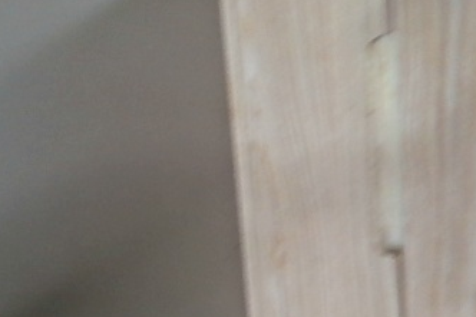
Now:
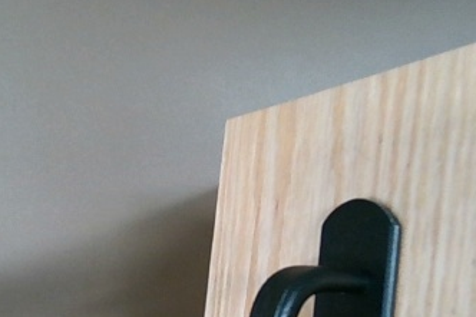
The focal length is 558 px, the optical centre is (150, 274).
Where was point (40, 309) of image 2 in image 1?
[34, 116]
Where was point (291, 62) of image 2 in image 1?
out of view
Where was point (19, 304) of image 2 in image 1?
[12, 115]
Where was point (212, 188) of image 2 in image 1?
out of view
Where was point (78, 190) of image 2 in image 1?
out of view
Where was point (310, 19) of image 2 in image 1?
out of view
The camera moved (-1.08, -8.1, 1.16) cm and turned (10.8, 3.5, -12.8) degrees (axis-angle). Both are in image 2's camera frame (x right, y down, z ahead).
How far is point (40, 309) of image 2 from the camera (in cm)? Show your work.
In image 1: (34, 116)
Lens distortion: small
Without the rotation = (34, 116) rotated by (-10.8, -3.5, 12.8) degrees = (29, 198)
Parallax in y = 198 - 309 = -111 px
Pixels from centre = 198 - 274 = -76 px
Depth = (focal length · move down - pixels from centre · move ahead) / parallax = (558 · (-8.1) - (-76) · 1.16) / (-111) = (-4519.8 - (-88.16)) / (-111) = -4431.64 / (-111) = 39.9 cm
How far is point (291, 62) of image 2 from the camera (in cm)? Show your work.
In image 1: out of view, so can't triangulate
Estimated depth ≈ 48.7 cm
